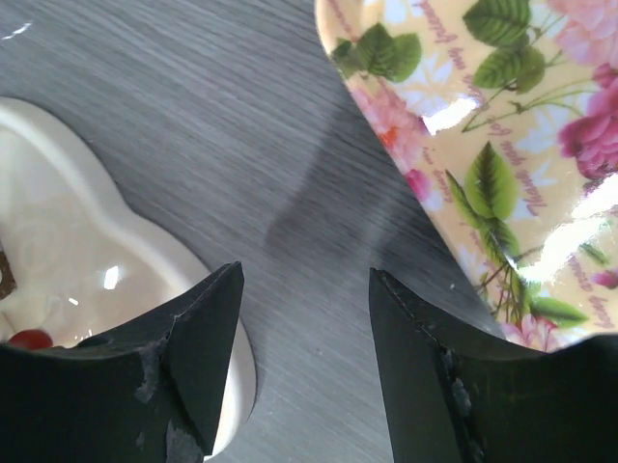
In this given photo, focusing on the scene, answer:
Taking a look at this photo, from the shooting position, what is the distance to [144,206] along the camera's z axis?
190mm

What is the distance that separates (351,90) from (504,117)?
0.160 feet

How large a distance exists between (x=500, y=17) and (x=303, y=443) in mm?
210

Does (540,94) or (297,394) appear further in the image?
(297,394)

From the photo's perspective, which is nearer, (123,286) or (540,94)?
(540,94)

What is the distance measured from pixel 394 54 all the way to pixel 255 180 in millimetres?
73

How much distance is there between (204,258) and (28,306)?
0.498ft

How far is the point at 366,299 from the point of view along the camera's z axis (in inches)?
6.27

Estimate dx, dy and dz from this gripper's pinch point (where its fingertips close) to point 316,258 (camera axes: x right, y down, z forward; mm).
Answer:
(5, -6, 12)

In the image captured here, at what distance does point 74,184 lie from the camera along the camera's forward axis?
0.180 meters

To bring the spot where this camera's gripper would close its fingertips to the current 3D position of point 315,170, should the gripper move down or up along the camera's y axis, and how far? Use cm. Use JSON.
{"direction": "up", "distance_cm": 4.2}

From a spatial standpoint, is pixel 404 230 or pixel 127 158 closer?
pixel 404 230

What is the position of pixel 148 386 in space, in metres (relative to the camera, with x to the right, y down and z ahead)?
(-0.029, 0.028, 0.067)

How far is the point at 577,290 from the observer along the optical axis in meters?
0.124

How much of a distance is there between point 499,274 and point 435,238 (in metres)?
0.025

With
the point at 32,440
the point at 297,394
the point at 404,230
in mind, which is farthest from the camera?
the point at 297,394

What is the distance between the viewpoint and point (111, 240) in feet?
0.608

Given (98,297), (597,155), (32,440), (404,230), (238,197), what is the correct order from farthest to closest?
1. (98,297)
2. (238,197)
3. (404,230)
4. (597,155)
5. (32,440)

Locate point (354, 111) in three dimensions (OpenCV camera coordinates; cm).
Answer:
(1.6, -4.3, 13.5)

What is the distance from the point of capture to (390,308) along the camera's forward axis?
0.363 feet

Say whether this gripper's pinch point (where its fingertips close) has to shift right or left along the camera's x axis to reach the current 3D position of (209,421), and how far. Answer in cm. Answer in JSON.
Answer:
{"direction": "left", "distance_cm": 2.6}

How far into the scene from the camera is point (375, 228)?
14.7 cm

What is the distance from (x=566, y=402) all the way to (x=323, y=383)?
155mm

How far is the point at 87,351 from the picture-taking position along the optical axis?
0.214 feet

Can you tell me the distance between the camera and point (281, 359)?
189mm

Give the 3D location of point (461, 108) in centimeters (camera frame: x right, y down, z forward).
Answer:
(4.8, -3.9, 12.0)

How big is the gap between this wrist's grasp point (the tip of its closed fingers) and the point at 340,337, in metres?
0.040
